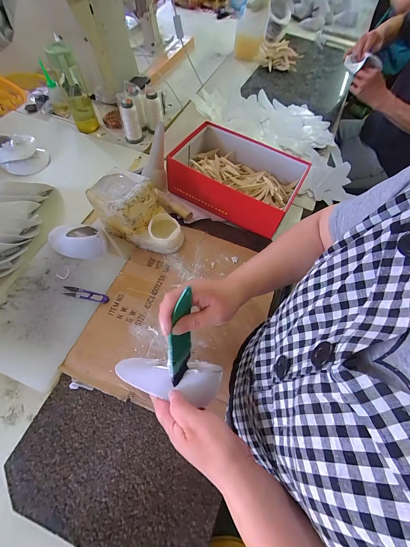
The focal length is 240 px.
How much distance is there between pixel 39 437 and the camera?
0.403 meters

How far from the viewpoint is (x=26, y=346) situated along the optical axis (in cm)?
45.7

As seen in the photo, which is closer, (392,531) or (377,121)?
(392,531)

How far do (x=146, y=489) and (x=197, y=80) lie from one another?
134.6 cm

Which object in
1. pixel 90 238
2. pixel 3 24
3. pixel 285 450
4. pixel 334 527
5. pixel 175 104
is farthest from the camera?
pixel 3 24

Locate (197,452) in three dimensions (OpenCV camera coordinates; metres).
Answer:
(-0.008, 0.182, 0.242)

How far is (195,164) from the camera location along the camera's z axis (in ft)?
2.075

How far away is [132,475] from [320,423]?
0.358 m

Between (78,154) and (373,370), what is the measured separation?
3.007ft

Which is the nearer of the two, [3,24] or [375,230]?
[375,230]

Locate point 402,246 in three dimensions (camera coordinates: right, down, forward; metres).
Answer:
(0.164, -0.022, 0.198)

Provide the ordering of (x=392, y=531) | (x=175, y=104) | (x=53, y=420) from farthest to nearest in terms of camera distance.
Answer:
(x=175, y=104) > (x=53, y=420) > (x=392, y=531)

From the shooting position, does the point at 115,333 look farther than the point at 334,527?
Yes

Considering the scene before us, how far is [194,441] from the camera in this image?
245mm

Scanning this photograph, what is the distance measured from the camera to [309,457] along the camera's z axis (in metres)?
0.185

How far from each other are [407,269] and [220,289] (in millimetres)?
190

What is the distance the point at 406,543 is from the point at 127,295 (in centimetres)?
48.4

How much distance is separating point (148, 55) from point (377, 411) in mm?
1418

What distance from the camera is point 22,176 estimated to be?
726mm

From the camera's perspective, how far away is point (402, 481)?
5.47 inches

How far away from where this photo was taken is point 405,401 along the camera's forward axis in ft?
0.491

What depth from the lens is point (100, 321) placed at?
489mm

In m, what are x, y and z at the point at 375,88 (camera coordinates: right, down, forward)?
(0.591, -0.641, 0.825)
